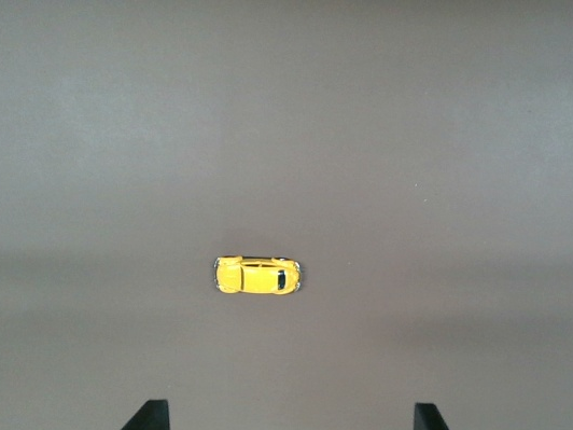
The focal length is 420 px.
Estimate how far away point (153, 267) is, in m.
0.551
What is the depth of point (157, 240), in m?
0.544
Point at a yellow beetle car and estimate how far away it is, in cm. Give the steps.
Location: (261, 275)
Endpoints: (215, 273), (300, 276)
Size in pixels = sqrt((300 - 215)^2 + (276 - 273)^2) = 85 px
Physical size: about 10.9 cm
Distance from the camera = focal length * physical size / size in pixels = 420 * 10.9 / 85 = 53.9 cm
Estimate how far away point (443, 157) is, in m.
0.520
